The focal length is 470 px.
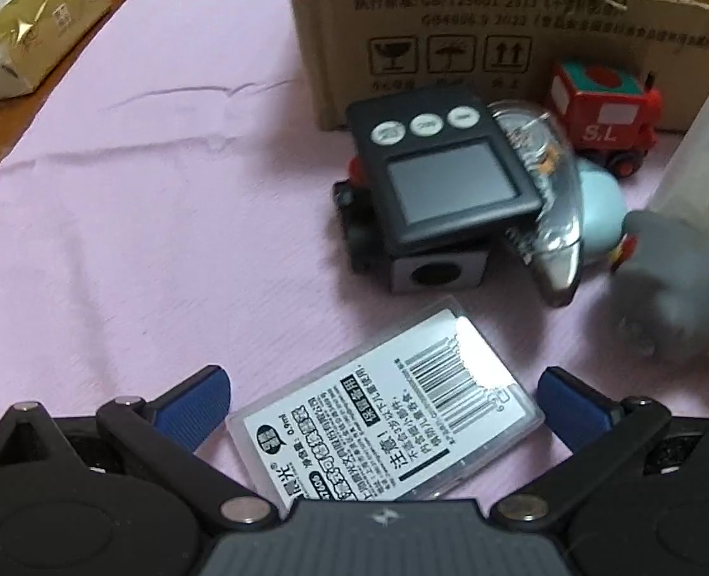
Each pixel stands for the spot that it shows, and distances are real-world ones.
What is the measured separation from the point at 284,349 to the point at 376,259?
46 mm

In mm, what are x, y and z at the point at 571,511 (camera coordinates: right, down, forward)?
(32, 34, 60)

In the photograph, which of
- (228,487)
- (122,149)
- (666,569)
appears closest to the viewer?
(666,569)

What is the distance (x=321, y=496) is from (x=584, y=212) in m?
0.13

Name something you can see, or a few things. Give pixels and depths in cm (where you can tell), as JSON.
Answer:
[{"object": "gold foil packet", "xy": [30, 36], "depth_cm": 26.5}, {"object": "black digital timer", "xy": [441, 168], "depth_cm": 14.9}, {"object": "flat clear plastic case", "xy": [390, 422]}, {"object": "cardboard box", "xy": [516, 23], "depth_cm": 16.0}, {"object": "pink cloth", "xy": [136, 187], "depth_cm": 21.5}, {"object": "clear computer mouse", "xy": [549, 207]}]

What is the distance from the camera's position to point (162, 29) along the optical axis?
303 mm

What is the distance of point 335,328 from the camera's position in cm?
16.9

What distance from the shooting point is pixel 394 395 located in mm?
144

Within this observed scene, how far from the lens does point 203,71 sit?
0.26m

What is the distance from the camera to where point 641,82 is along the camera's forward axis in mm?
175

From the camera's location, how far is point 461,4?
6.09 inches

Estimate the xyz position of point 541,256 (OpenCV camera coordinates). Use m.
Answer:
(0.059, -0.010, 0.140)

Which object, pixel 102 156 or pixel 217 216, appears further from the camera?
pixel 102 156

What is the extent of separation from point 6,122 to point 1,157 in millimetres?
49

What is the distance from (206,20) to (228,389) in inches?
11.24

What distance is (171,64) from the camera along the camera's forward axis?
0.893ft

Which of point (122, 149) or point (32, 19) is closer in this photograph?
point (122, 149)

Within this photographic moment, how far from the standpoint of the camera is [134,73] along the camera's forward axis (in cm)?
27.3
